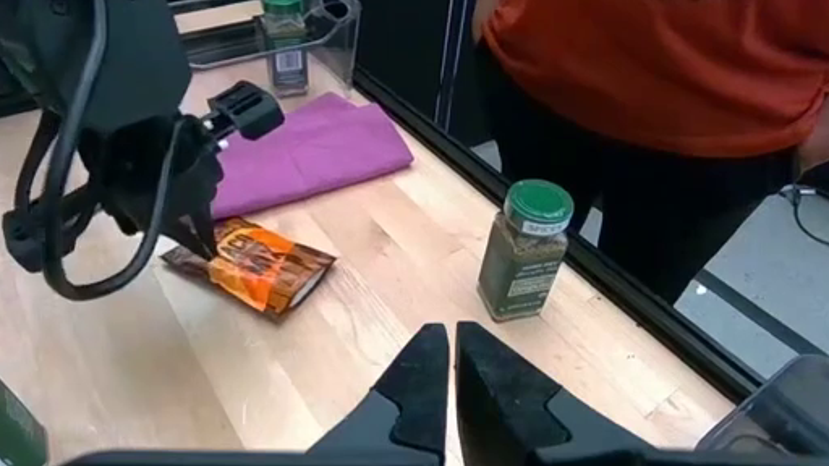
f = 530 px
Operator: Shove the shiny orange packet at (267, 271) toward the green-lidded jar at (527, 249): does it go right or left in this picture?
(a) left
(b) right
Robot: b
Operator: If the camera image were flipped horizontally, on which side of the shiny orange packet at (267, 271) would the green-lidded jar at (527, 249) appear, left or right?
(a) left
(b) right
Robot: a
